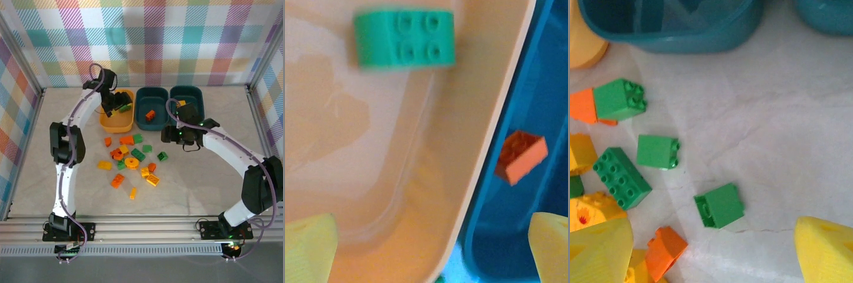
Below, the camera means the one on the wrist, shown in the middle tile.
How far must you still advance to be level with the green brick located at (403, 39)? Answer in a sentence.
I'd say 7 cm.

Say whether the arm needs to shift left or right to align with the green brick located at (403, 39). Answer in a sentence.
That's left.

As the gripper's camera sees it, which way, up or down, to aim at the green brick located at (403, 39)? Tell me briefly.
Up in the wrist-cam view.

